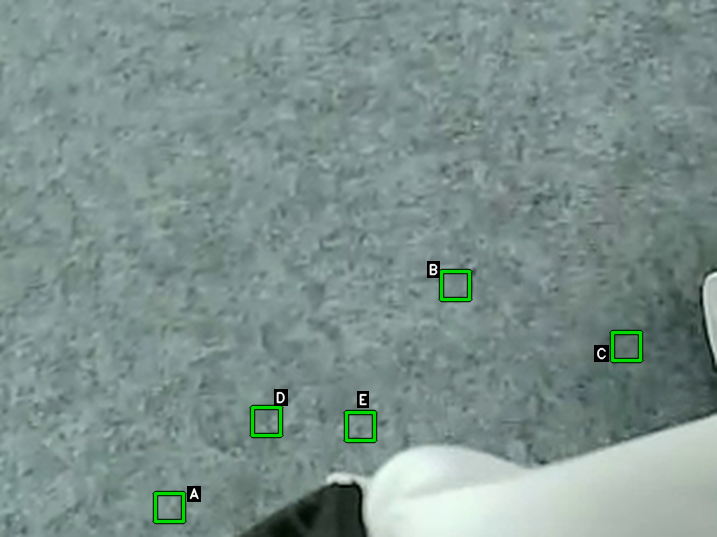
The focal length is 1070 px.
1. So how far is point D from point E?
The direct distance between point D and point E works out to 2.9 centimeters.
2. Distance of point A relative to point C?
Going straight from point C to point A covers 13.9 centimeters.
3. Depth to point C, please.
Point C appears at a camera distance of 29.5 centimeters.
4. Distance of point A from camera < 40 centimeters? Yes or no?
Yes
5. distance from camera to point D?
From the viewpoint of this photo, point D is 31.3 centimeters away.
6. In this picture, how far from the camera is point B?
Looking through the camera, point B is about 31.5 centimeters away.
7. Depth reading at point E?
Point E sits 30.5 centimeters from the camera.
